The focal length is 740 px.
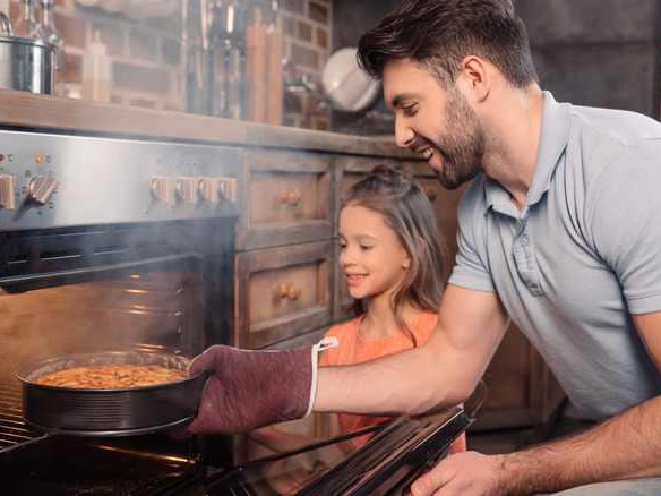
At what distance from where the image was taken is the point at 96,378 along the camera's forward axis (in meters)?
1.10

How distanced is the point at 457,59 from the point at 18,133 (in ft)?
2.31

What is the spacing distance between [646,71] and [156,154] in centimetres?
213

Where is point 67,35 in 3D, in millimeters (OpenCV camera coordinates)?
(-638, -514, 1798)

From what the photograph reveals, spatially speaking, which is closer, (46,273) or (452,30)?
(46,273)

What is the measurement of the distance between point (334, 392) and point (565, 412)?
2.06m

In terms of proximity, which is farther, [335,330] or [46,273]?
[335,330]

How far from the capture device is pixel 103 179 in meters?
1.13

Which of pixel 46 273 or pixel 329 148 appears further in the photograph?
pixel 329 148

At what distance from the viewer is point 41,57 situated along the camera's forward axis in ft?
4.04

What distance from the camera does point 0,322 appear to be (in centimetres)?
122

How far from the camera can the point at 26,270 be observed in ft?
3.39

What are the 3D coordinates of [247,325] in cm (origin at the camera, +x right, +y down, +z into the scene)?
(-17, 16, 153)

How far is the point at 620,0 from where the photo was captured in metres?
2.71

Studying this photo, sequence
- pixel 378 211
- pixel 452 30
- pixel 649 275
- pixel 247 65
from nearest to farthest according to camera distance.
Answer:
pixel 649 275 → pixel 452 30 → pixel 378 211 → pixel 247 65

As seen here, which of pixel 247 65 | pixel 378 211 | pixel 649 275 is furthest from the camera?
pixel 247 65

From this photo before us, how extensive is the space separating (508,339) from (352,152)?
1.04m

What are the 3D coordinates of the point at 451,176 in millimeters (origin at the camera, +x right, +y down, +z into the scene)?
(213, -127, 1304)

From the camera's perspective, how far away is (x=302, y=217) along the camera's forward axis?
1771mm

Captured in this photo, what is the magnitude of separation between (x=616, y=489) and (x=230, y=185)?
2.74 ft

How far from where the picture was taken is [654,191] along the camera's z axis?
41.8 inches

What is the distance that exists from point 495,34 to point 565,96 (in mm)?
1716

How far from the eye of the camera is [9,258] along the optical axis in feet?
3.32
